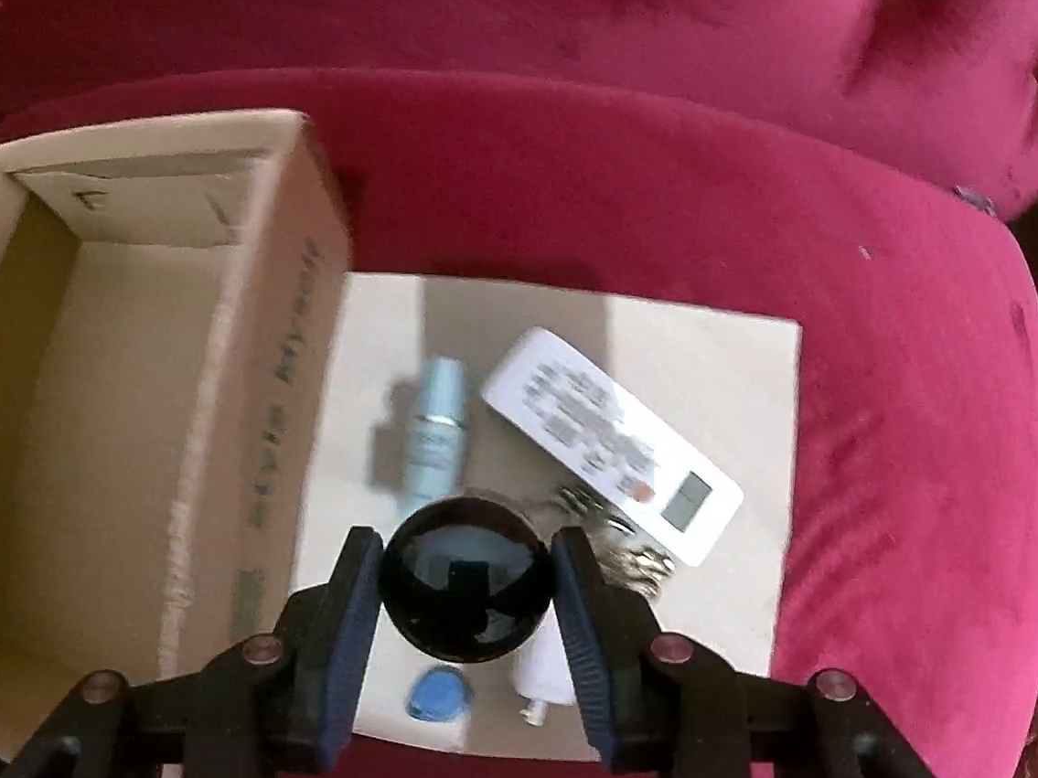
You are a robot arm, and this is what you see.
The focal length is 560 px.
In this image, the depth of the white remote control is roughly 25 cm.
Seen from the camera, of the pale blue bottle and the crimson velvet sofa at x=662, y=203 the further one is the crimson velvet sofa.
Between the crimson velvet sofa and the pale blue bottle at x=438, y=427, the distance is 19 cm.
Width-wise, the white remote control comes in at 5 cm.
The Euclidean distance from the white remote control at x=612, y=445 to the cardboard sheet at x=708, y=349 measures 8 cm.
